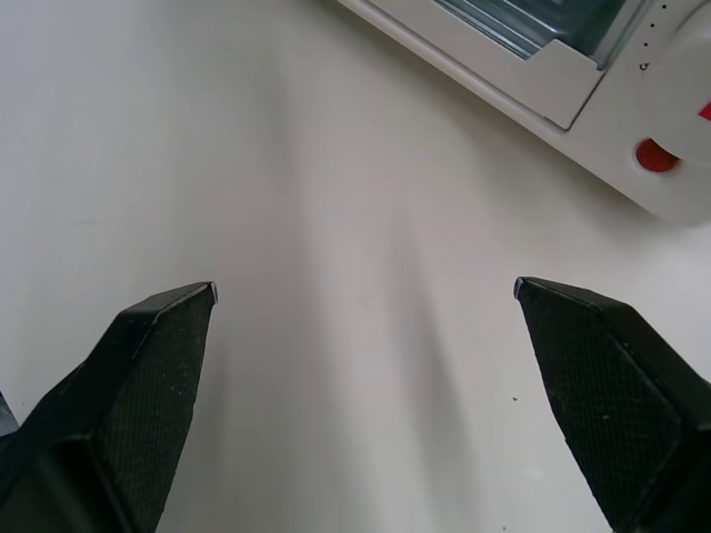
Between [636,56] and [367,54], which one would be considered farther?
[367,54]

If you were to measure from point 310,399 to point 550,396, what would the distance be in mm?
83

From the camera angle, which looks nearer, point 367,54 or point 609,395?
point 609,395

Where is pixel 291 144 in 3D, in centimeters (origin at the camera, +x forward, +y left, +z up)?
(19.5, 2.5, 5.4)

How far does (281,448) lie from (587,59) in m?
0.151

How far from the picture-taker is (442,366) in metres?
0.150

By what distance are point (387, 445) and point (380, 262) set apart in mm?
66

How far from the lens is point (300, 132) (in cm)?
19.7

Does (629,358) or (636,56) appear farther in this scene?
(636,56)

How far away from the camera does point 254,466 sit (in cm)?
13.5

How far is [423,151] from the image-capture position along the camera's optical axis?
0.188 metres

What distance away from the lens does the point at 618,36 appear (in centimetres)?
11.9

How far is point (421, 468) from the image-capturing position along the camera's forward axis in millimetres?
137

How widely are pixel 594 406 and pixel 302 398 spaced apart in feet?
0.317

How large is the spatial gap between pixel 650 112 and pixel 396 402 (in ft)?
0.370

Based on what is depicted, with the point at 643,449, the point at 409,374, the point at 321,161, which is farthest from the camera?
the point at 321,161

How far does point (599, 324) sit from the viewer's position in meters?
0.071

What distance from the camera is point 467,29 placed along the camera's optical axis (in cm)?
15.4

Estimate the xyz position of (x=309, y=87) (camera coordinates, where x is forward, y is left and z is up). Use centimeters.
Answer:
(20.5, 1.8, 8.4)

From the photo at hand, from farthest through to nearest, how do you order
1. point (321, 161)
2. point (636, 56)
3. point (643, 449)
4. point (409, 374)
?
point (321, 161), point (409, 374), point (636, 56), point (643, 449)

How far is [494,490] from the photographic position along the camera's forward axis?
132 mm

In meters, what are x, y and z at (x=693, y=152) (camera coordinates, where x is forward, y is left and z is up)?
(0.112, -0.090, 0.029)

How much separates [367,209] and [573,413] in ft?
0.386
